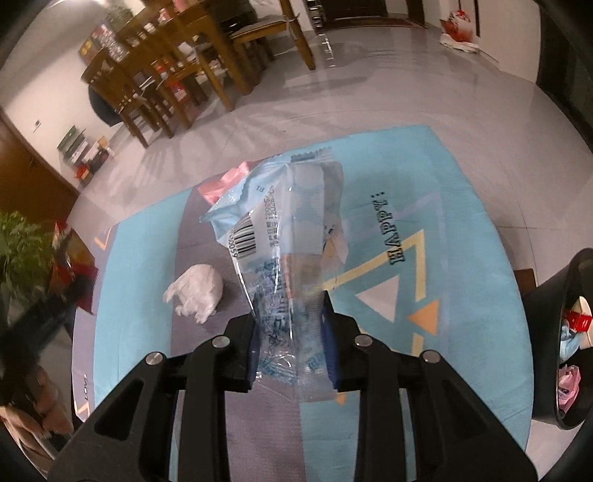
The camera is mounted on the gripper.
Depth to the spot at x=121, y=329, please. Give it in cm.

27.9 cm

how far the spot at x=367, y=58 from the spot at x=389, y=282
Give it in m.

1.692 m

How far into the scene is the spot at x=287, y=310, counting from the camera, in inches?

3.8 in

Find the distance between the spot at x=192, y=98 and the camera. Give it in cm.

147.8 cm

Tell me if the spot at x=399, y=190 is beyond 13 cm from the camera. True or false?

True

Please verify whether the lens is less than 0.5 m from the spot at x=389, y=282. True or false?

True

